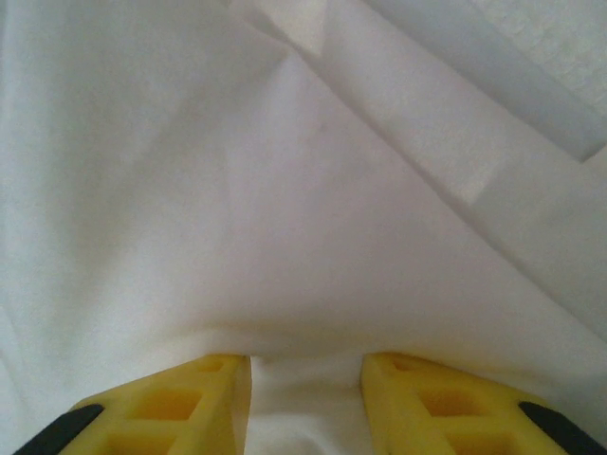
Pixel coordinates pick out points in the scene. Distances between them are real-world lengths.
The straight-line distance between point <555, 385> and point <44, 59> is 15.7 cm.
The real-world distance between point <397, 341> and point <560, 353> is approximately 3.2 cm.
The distance of point <393, 395> from point <254, 102> is about 7.0 cm.
The distance between the lens and point <560, 353> is 7.3 cm.
Between point <44, 59> and point <555, 385>, the more distant from the lens is point <44, 59>.
The scene depth at point <254, 102> is 8.8 cm.
The camera is separated from point <397, 341> by 8.3 cm.
